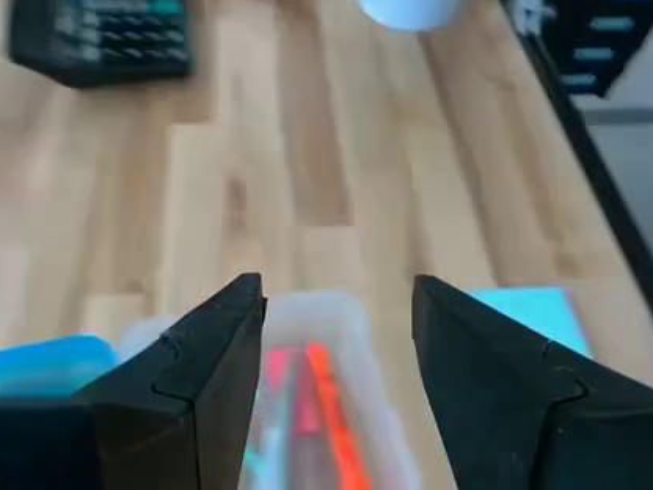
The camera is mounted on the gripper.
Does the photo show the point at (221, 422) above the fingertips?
No.
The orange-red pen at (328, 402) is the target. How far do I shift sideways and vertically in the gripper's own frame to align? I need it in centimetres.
Right 0.5 centimetres, down 14.2 centimetres.
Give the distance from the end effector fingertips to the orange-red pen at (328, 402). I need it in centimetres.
19.6 centimetres.
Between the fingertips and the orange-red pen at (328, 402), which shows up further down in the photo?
The orange-red pen at (328, 402).
